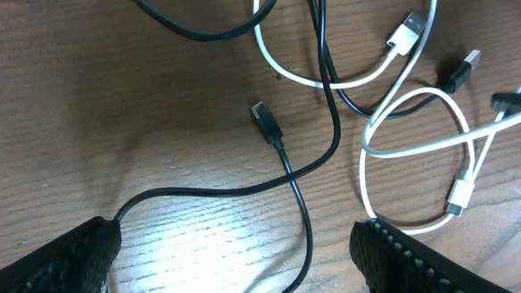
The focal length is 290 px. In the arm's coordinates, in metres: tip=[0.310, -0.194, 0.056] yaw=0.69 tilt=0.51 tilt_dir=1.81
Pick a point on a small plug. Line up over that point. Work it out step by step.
Small plug: pixel (268, 126)
Spot straight below the gripper: (207, 193)
Gap right in the image ~ 0.031 m
Gap up in the image ~ 0.038 m
Image right, in the arm's axes = (cos(yaw), sin(yaw)) = (cos(0.69), sin(0.69)) = (0.771, 0.637)
Image up, in the arm's axes = (-sin(yaw), cos(yaw)) = (-0.637, 0.771)
Move = gap right * image right + gap up * image up = 0.031 * (0.771, 0.637) + 0.038 * (-0.637, 0.771) = (0.000, 0.049) m
New position = tip + move = (0.310, -0.194) + (0.000, 0.049) = (0.310, -0.145) m
Length of the move = sqrt(0.000**2 + 0.049**2) = 0.049 m
Lined up to begin with (within 0.02 m)? 0.049 >= 0.02, so no
